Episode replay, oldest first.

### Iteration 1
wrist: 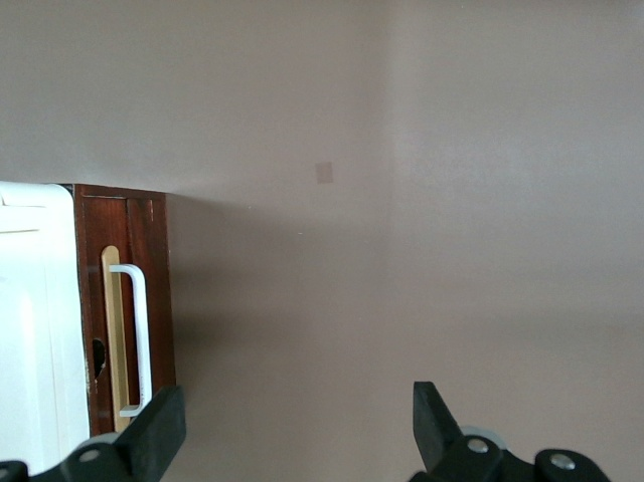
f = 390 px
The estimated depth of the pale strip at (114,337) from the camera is 16.3 inches.
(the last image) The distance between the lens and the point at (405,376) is 23.5 inches.

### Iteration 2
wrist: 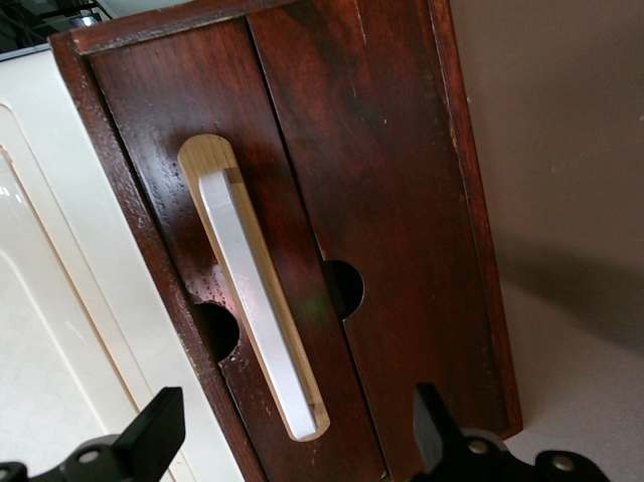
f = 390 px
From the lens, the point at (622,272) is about 6.7 inches away.

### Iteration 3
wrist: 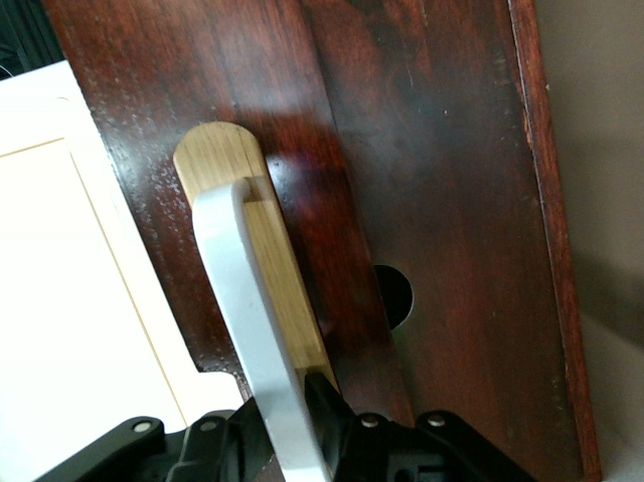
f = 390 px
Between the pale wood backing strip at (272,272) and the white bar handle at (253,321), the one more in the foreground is the white bar handle.

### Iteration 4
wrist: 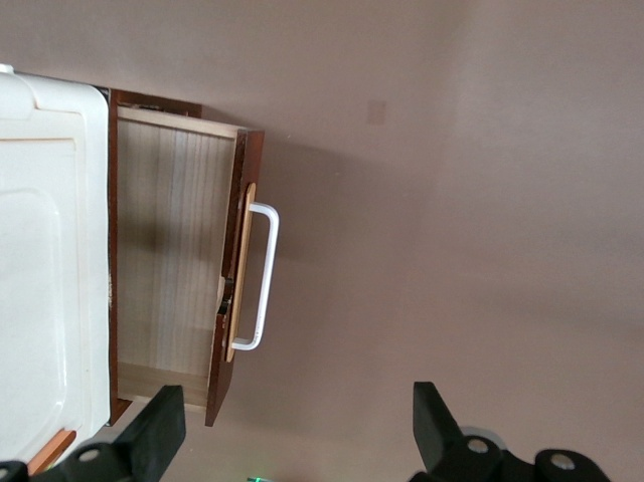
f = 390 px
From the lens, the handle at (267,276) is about 16.4 inches away.
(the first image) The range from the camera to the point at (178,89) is 21.7 inches.
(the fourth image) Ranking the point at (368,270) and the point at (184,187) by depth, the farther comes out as the point at (368,270).
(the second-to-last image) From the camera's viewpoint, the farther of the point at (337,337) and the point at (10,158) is the point at (10,158).
